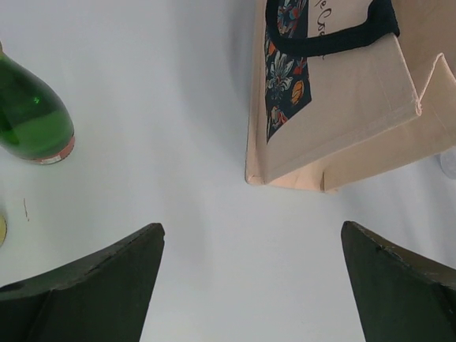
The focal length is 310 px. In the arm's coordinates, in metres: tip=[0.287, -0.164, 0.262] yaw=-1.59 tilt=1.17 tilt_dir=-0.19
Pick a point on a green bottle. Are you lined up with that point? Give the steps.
Green bottle: at (35, 122)
Where the gripper would land if it went straight down: (180, 255)
Offset right in the image ≈ -0.140 m
Offset up in the image ≈ 0.103 m
Image right, in the arm's axes = (cos(yaw), sin(yaw)) = (cos(-1.59), sin(-1.59)) = (-0.019, -1.000)
Image up, in the arm's axes = (-sin(yaw), cos(yaw)) = (1.000, -0.019)
Move = offset right · image right + offset up · image up = -0.140 · (-0.019, -1.000) + 0.103 · (1.000, -0.019) = (0.106, 0.138) m
New position = tip + move = (0.287, -0.164) + (0.106, 0.138) = (0.393, -0.026) m
Length of the move = √(0.106² + 0.138²) = 0.174 m
Lined up (within 0.02 m)? 0.174 ≥ 0.02, so no
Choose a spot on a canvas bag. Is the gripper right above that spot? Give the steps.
Canvas bag: at (344, 114)
Where the gripper would land if it went straight down: (180, 255)
Offset right in the image ≈ 0.111 m
Offset up in the image ≈ 0.113 m
Image right, in the arm's axes = (cos(yaw), sin(yaw)) = (cos(-1.59), sin(-1.59)) = (-0.019, -1.000)
Image up, in the arm's axes = (-sin(yaw), cos(yaw)) = (1.000, -0.019)
Move = offset right · image right + offset up · image up = 0.111 · (-0.019, -1.000) + 0.113 · (1.000, -0.019) = (0.111, -0.113) m
New position = tip + move = (0.287, -0.164) + (0.111, -0.113) = (0.398, -0.277) m
Length of the move = √(0.111² + (-0.113)²) = 0.158 m
Lined up (within 0.02 m)? 0.158 ≥ 0.02, so no
